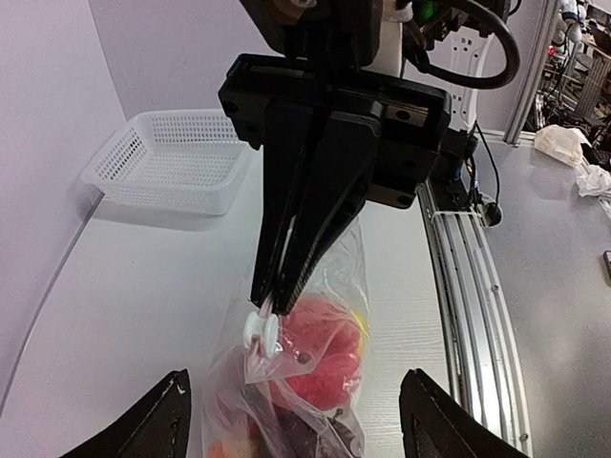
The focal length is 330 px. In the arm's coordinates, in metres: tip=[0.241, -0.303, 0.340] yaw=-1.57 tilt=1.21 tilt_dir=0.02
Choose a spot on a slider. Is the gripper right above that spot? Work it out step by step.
Slider: pixel (260, 332)
Where the gripper would land: (313, 453)
Offset right in the picture ≈ -0.013 m
Offset up in the picture ≈ 0.024 m
Picture right, in the arm's axes = (cos(yaw), sin(yaw)) = (cos(-1.57), sin(-1.57)) = (0.001, -1.000)
Picture up, in the arm's axes = (-sin(yaw), cos(yaw)) = (1.000, 0.001)
Move = offset right * picture right + offset up * picture up = -0.013 * (0.001, -1.000) + 0.024 * (1.000, 0.001) = (0.024, 0.013) m
Goal = tip + move = (0.241, -0.303) + (0.024, 0.013) = (0.265, -0.290) m
Length of the move = sqrt(0.024^2 + 0.013^2) = 0.027 m
Lined up (within 0.02 m)? 0.027 >= 0.02, so no
